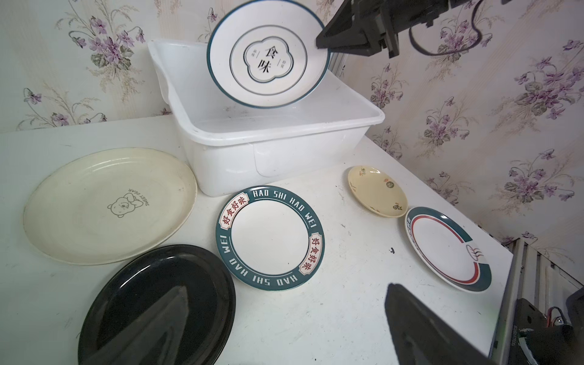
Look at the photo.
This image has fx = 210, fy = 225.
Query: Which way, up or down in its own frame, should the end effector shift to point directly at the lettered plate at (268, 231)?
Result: down
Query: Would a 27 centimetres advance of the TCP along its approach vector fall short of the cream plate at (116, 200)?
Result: no
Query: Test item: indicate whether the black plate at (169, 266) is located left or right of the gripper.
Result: left
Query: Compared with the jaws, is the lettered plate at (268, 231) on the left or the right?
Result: left
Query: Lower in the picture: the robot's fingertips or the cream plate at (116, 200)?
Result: the robot's fingertips
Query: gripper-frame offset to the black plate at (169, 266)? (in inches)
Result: left by 6.0 inches; down by 5.0 inches; forward by 5.2 inches
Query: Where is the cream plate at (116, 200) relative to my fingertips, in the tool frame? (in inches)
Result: left by 10.3 inches; down by 3.2 inches; forward by 8.3 inches
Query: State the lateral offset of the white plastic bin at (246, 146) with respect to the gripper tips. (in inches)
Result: left by 2.2 inches
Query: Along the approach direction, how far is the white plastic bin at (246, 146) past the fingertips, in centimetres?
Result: around 22.7 centimetres
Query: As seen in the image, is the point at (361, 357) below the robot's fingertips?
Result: yes
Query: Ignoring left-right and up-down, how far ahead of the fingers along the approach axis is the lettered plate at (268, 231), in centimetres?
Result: around 21.6 centimetres
